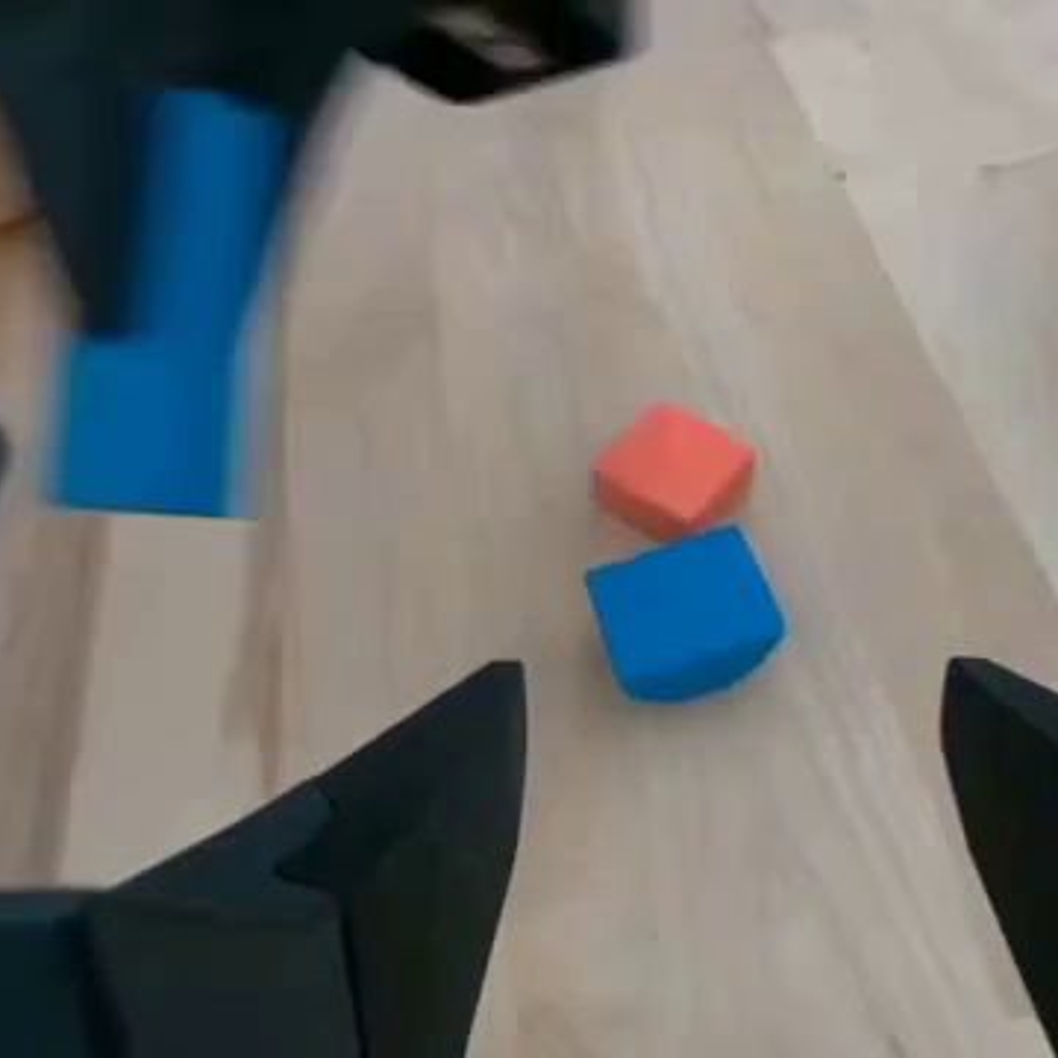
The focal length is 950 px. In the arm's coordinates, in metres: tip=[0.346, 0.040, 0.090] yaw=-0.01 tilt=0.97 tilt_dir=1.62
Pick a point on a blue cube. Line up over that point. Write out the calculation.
Blue cube: pixel (686, 615)
Spot straight below the gripper: (734, 914)
Error right in the image ~ -0.008 m
Error up in the image ~ 0.058 m
Image right, in the arm's axes = (cos(yaw), sin(yaw)) = (cos(-0.01), sin(-0.01)) = (1.000, -0.010)
Image up, in the arm's axes = (-sin(yaw), cos(yaw)) = (0.010, 1.000)
Move = error right * image right + error up * image up = -0.008 * (1.000, -0.010) + 0.058 * (0.010, 1.000) = (-0.007, 0.058) m
Target = tip + move = (0.346, 0.040) + (-0.007, 0.058) = (0.339, 0.098) m
Length of the move = sqrt((-0.007)**2 + 0.058**2) = 0.058 m
Lined up before the move (within 0.02 m)? 0.058 >= 0.02, so no
